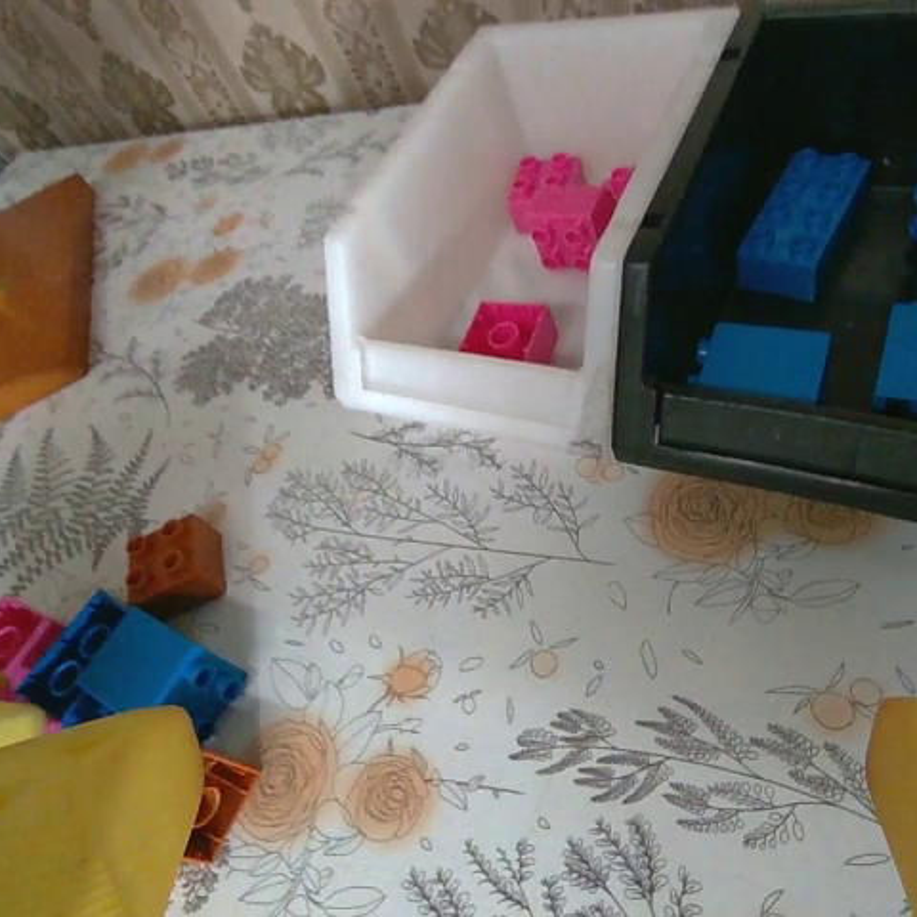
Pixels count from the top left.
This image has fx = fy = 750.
Along the gripper's forward direction, how far do the fingertips have left to the orange brick near (178,574)? A rough figure will do.
18 centimeters
How far off is the adjoining white rectangular plastic tray near (606,90) from the hand's fingertips? A rough figure will do.
31 centimeters
How far do the fingertips need to slide left or right to match up with the orange brick near (178,574)? A rough figure will do.
14 centimeters to the left
I need to center on the blue brick near (789,247). Shift left or right?
right
How far the fingers are from the black container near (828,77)? A rough figure will do.
29 centimeters
Guess how far the blue brick near (789,247) is from the lens. A rough figure will do.
28 centimeters
